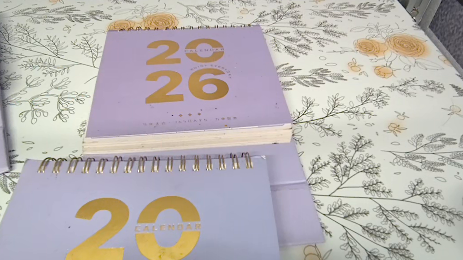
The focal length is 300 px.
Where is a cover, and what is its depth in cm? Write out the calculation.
Pixel: (179, 80)
Edges: (96, 85), (276, 72)
Apparent size = √((276 - 96)² + (85 - 72)²) = 180 px
True size ≈ 14.9 cm
Distance = focal length × true size / apparent size = 300 × 14.9 / 180 = 24.8 cm
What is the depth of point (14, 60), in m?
0.285
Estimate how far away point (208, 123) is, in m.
0.220
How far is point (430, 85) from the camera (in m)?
0.274
